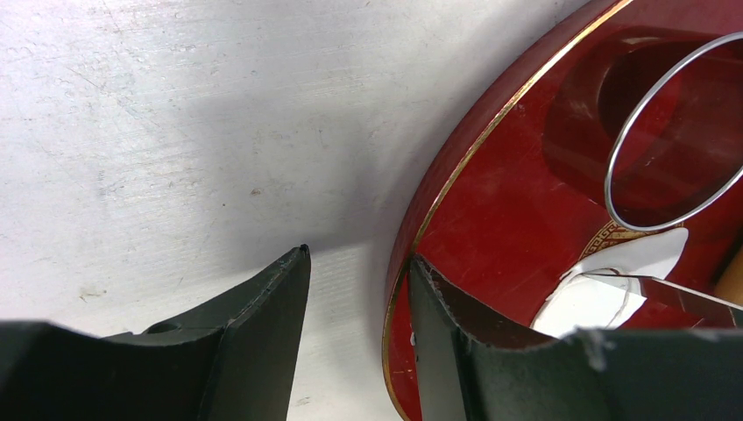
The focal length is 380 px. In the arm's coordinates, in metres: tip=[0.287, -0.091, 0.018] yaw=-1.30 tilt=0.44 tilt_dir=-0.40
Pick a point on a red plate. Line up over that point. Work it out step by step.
Red plate: pixel (501, 223)
Spot straight below the gripper: (349, 242)
Error right in the picture ~ 0.070 m
Error up in the picture ~ 0.000 m
Picture right, in the arm's axes = (cos(yaw), sin(yaw)) = (cos(-1.30), sin(-1.30)) = (0.267, -0.964)
Picture up, in the arm's axes = (-sin(yaw), cos(yaw)) = (0.964, 0.267)
Move = error right * picture right + error up * picture up = 0.070 * (0.267, -0.964) + 0.000 * (0.964, 0.267) = (0.019, -0.067) m
Goal = tip + move = (0.287, -0.091) + (0.019, -0.067) = (0.306, -0.158) m
Distance to move = sqrt(0.019**2 + (-0.067)**2) = 0.070 m
Lined up before moving (within 0.02 m)? 0.070 >= 0.02, so no
